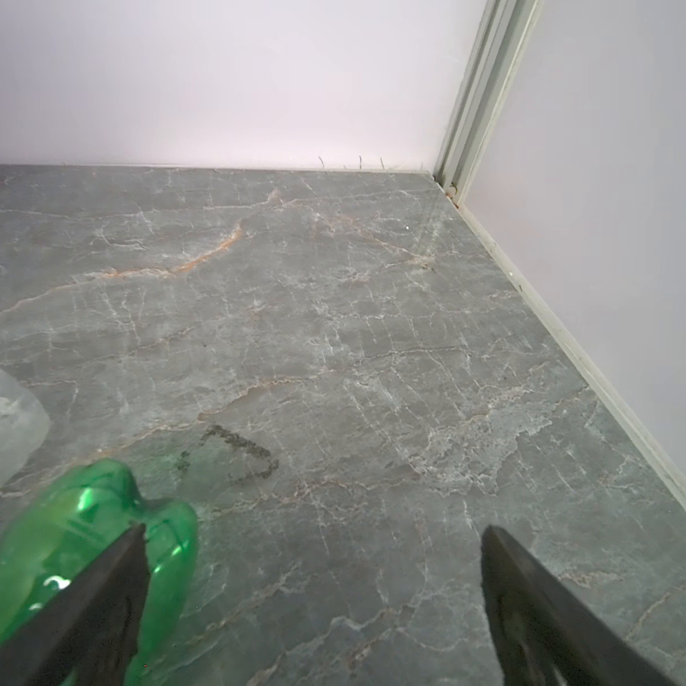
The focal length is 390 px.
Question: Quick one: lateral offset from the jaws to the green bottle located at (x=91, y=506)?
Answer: Approximately 3 inches left.

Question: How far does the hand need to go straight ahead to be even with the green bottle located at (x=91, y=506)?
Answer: 1 inch.

